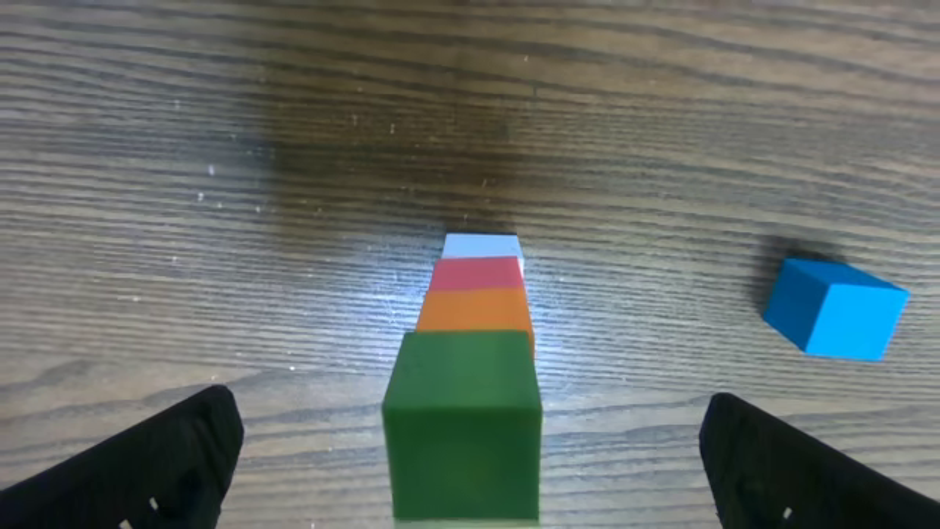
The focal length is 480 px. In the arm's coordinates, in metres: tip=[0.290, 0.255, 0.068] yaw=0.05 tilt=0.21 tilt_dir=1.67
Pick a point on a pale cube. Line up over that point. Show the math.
Pale cube: pixel (483, 244)
Spot straight below the gripper: (469, 417)
Gap right in the image ≈ 0.002 m
Gap up in the image ≈ 0.019 m
Image right, in the arm's axes = (cos(yaw), sin(yaw)) = (cos(0.05), sin(0.05)) = (0.999, 0.050)
Image up, in the arm's axes = (-sin(yaw), cos(yaw)) = (-0.050, 0.999)
Move = gap right * image right + gap up * image up = 0.002 * (0.999, 0.050) + 0.019 * (-0.050, 0.999) = (0.001, 0.019) m
New position = tip + move = (0.290, 0.255) + (0.001, 0.019) = (0.291, 0.274) m
Distance to move = sqrt(0.001^2 + 0.019^2) = 0.019 m
Already lined up (within 0.02 m)? 0.019 < 0.02, so yes
